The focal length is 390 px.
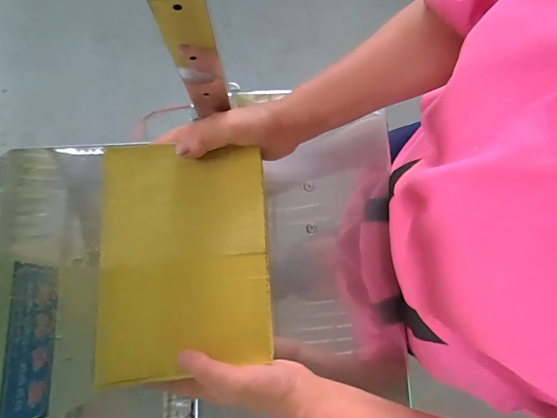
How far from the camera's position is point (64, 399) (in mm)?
656

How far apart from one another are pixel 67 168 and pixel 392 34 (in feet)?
2.179

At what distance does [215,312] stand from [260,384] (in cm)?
7.6

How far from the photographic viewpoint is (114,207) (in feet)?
1.268

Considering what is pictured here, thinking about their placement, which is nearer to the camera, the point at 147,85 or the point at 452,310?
the point at 452,310

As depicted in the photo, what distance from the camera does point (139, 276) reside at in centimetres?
36.8

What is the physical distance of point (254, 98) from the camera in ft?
1.757

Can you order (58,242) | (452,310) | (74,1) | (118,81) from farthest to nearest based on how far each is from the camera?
(118,81), (74,1), (58,242), (452,310)

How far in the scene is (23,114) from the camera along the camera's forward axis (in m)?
1.315

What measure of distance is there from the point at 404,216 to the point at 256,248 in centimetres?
14.2

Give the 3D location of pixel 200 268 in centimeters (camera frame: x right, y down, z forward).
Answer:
(-7.5, 5.7, 37.2)

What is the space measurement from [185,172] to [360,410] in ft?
0.891

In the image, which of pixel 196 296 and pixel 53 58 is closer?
pixel 196 296

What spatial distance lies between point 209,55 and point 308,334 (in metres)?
0.519

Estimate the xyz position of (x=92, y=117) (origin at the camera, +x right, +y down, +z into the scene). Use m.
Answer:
(-0.687, -0.336, 1.424)

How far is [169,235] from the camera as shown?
38.0 centimetres

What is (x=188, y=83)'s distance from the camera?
426 mm

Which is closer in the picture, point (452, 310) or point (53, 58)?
point (452, 310)

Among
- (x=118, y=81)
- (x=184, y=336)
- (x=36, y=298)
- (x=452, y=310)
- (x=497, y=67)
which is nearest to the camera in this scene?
(x=497, y=67)

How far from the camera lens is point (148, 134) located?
1335mm

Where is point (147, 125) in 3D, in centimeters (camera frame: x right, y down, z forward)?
(-45.0, -28.7, 132.7)

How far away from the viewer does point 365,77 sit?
1.249 ft

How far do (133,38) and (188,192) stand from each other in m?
1.171
